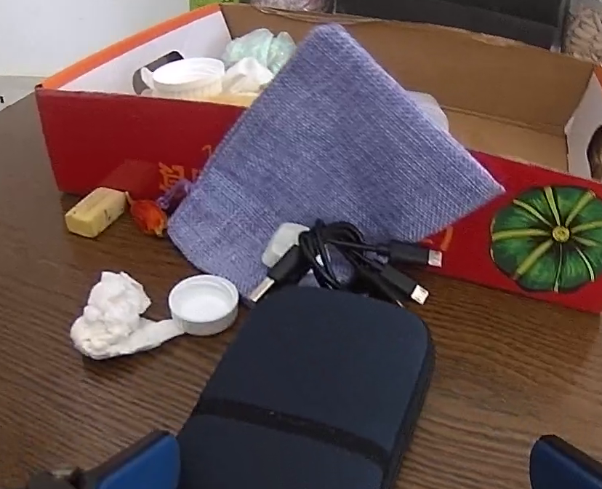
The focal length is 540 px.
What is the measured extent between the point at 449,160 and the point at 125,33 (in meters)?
0.852

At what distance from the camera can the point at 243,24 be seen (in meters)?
0.452

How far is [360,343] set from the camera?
161 mm

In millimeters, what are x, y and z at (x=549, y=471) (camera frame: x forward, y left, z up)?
(107, -57, -51)

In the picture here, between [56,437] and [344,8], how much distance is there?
22.35 inches

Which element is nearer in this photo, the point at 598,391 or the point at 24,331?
the point at 598,391

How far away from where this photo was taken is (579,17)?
49.8 centimetres

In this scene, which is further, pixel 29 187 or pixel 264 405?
pixel 29 187

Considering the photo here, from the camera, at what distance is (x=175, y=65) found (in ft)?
0.996

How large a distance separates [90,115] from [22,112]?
0.238 m

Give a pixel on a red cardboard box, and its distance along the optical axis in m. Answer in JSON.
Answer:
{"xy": [560, 229], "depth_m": 0.216}

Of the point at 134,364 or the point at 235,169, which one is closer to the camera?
the point at 134,364

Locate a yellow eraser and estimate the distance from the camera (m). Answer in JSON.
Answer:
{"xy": [94, 215], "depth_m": 0.280}

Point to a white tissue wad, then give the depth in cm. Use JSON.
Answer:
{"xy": [110, 313], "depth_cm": 20.7}

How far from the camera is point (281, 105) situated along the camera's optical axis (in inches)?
8.57

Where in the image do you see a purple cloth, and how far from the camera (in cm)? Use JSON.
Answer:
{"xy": [327, 164], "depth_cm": 23.4}

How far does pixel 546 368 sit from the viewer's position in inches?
8.20

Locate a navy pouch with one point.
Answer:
(312, 411)

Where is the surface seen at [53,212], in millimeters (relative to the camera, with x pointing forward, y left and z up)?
(307, 151, 23)

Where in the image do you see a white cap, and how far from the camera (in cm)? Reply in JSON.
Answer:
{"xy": [205, 303], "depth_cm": 22.6}

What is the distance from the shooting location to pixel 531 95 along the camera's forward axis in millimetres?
395

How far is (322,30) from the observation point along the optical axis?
0.190 m

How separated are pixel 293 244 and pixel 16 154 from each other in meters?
0.274
